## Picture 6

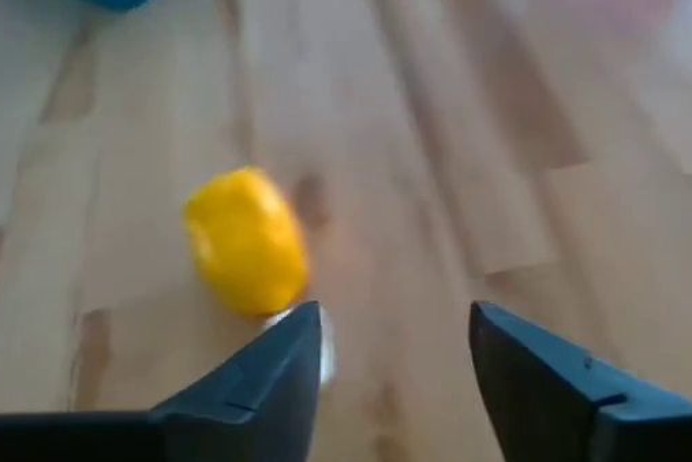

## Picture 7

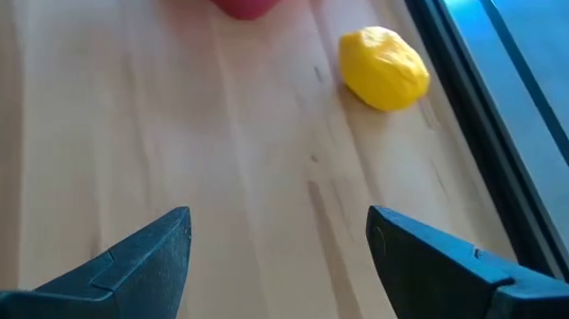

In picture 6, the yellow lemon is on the left.
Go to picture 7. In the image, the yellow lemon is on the right.
